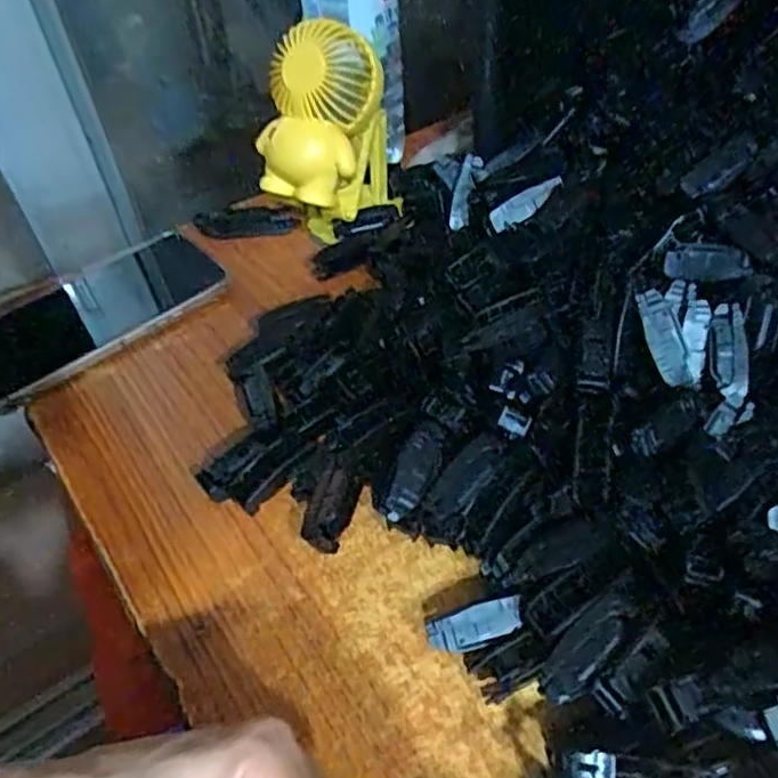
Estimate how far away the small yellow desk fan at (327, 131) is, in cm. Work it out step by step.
Opposite edges: (307, 19), (333, 244)
True size ≈ 14.8 cm
Apparent size = √((333 − 307)² + (244 − 19)²) = 226 px
Focal length ≈ 700 px
Depth = focal length × true size / apparent size = 700 × 14.8 / 226 = 45.8 cm
